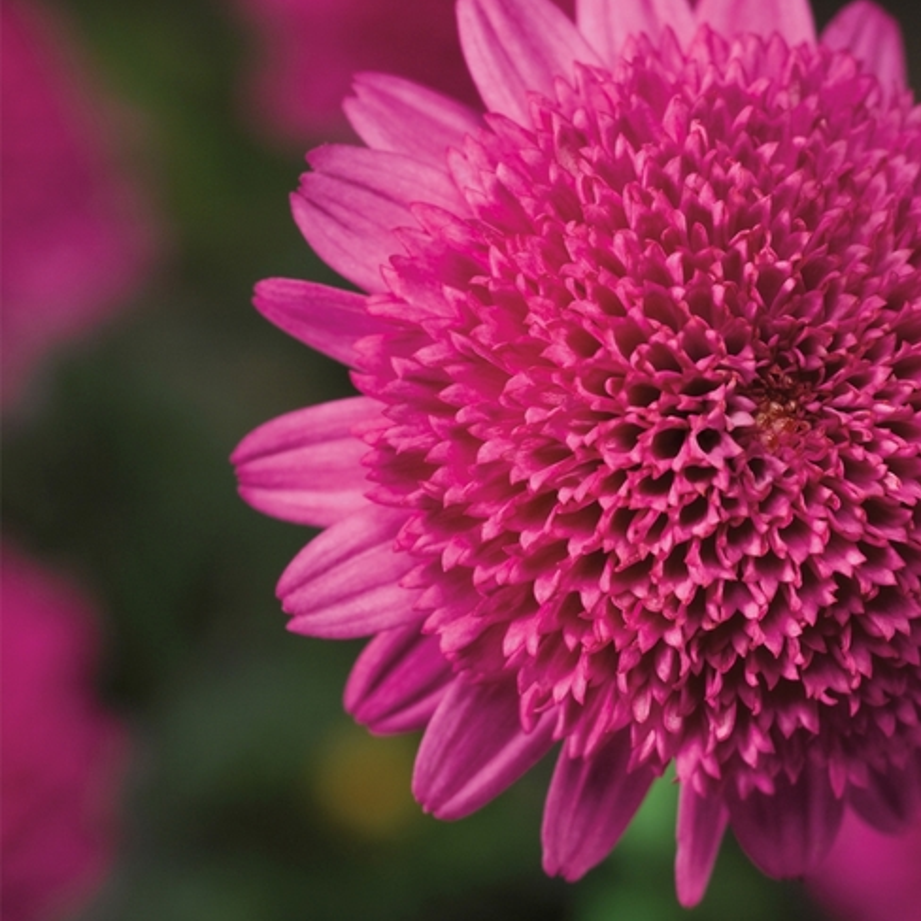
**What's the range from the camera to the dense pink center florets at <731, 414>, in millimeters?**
About 130 millimeters from the camera.

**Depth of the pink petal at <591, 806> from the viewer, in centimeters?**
About 13.3 centimeters from the camera.

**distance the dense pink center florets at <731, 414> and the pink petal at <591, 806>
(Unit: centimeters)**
I get 2.4 centimeters.

